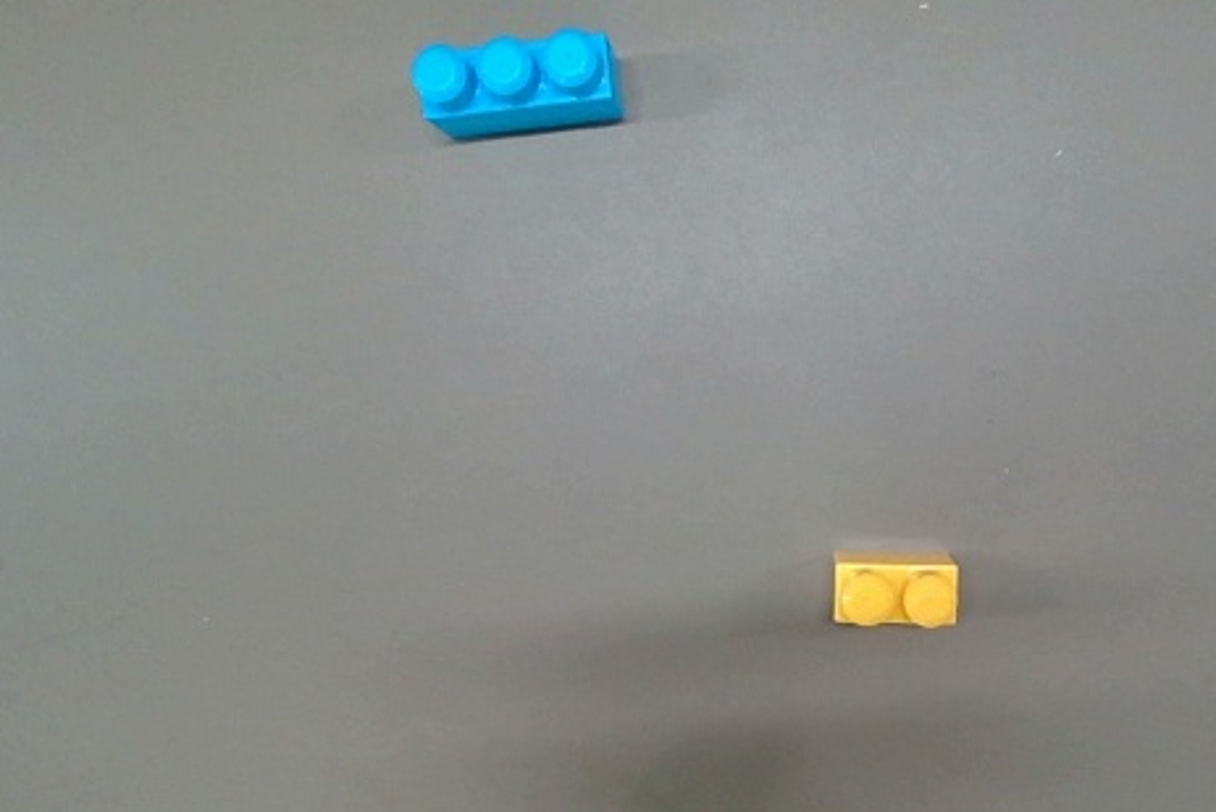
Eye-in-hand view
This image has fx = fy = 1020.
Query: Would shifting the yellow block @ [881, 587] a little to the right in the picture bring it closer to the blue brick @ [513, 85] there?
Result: No.
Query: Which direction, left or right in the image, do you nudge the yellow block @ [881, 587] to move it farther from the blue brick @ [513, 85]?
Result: Right.
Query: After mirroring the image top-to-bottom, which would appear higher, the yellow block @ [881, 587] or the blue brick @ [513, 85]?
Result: The yellow block.
